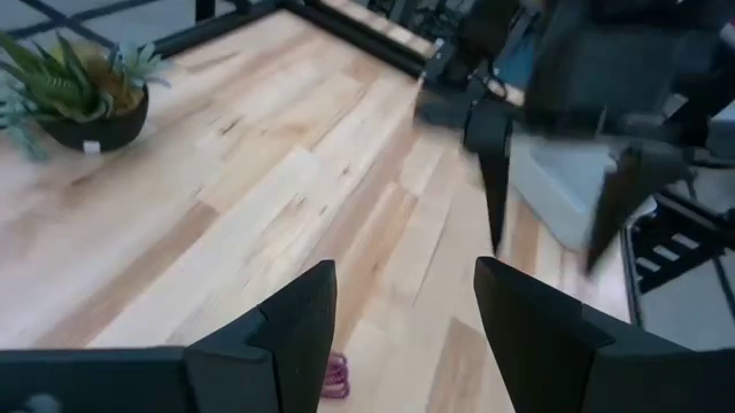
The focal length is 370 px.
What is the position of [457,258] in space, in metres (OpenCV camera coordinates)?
(0.107, 0.060, 0.459)

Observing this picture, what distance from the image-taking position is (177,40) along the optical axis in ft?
1.746

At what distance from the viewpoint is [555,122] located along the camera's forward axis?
0.663 feet

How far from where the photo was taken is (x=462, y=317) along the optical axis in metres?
0.407

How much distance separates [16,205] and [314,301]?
15.45 inches

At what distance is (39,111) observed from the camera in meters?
0.319

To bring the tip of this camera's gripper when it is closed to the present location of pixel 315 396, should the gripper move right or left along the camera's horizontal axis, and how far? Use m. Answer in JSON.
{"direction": "left", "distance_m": 0.022}

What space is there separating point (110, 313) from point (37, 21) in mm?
2077

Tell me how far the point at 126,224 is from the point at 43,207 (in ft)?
0.230

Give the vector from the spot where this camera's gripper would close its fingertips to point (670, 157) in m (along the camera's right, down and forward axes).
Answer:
(0.154, -0.048, 0.092)

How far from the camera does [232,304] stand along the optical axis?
13.15 inches

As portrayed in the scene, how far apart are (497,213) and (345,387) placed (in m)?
0.195

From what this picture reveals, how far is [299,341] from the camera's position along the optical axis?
0.069 metres

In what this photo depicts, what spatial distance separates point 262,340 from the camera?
61mm

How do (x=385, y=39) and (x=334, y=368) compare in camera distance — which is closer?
(x=334, y=368)

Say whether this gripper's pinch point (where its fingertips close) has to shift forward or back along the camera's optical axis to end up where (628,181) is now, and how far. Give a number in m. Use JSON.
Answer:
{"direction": "forward", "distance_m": 0.102}

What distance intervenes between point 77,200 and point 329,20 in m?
0.561

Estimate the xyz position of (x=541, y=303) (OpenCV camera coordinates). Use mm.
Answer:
(34, 19, 74)

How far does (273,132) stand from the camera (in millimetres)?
495

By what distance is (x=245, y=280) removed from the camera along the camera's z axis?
35.3cm

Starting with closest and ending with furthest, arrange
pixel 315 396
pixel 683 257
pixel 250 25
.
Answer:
pixel 315 396, pixel 250 25, pixel 683 257

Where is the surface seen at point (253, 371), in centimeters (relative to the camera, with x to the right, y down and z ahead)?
(-1.6, 2.2, 5.0)

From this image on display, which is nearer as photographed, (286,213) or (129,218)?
(129,218)

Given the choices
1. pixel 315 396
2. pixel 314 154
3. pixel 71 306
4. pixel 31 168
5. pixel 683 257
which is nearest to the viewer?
pixel 315 396

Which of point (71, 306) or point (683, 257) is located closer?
point (71, 306)

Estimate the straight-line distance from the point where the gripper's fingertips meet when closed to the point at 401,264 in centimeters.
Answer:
32.0

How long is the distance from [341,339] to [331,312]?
26.9cm
